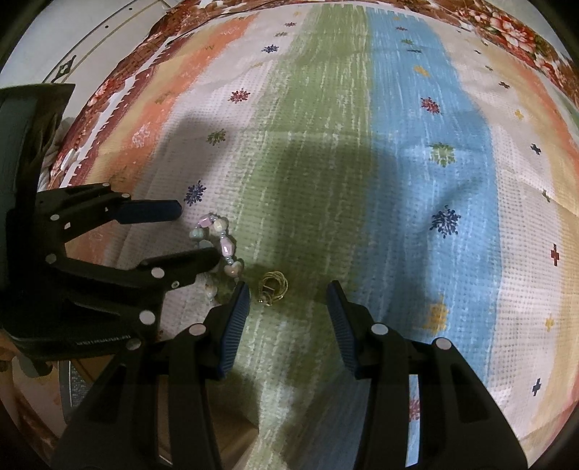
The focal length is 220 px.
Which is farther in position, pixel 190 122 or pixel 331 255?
pixel 190 122

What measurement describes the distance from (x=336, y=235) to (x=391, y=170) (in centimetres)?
6.3

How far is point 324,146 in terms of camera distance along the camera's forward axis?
0.516 ft

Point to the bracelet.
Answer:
[219, 242]

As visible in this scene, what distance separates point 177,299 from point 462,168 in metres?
0.24

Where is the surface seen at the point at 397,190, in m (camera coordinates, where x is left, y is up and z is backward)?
(-0.072, 0.029, -0.135)

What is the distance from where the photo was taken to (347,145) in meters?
0.15

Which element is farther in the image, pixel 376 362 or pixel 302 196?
pixel 302 196

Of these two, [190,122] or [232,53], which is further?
[232,53]

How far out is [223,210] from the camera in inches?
6.20

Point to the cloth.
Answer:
[398, 144]

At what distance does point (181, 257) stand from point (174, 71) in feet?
1.21

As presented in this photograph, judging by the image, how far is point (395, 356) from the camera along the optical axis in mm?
61

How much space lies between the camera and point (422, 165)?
0.443 feet

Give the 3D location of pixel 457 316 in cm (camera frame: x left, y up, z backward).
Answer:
(-10.4, -5.1, -10.1)

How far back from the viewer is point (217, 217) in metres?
0.16

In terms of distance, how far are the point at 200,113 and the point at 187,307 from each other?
0.20m

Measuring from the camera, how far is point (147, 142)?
8.27 inches

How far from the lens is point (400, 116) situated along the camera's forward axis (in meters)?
0.15

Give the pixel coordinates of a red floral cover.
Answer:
(507, 25)
